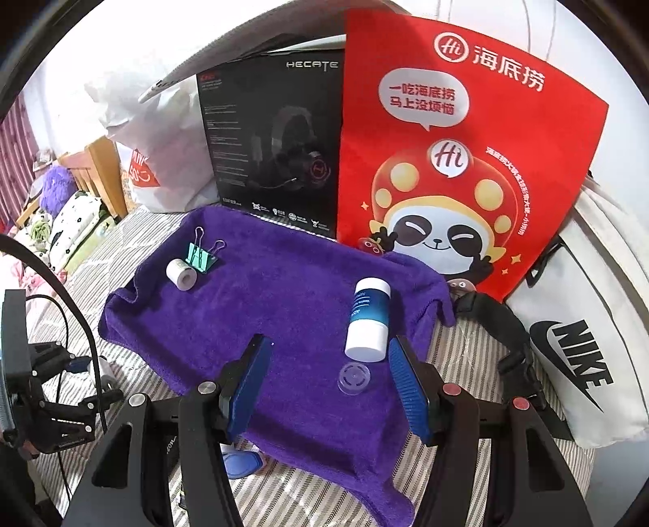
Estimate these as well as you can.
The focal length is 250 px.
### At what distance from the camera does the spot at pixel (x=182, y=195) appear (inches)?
Along the camera's viewing axis, the spot at pixel (x=182, y=195) is 13.4 in out.

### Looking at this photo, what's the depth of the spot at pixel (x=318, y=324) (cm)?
The depth of the spot at pixel (x=318, y=324) is 24.6 cm.

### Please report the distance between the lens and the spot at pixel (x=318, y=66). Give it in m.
The spot at pixel (x=318, y=66) appears at a camera distance of 0.172 m.

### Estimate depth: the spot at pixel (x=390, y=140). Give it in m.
In this image, the depth of the spot at pixel (x=390, y=140) is roughly 0.192 m.

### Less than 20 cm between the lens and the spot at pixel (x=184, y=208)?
nope

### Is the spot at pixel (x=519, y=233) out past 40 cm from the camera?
nope

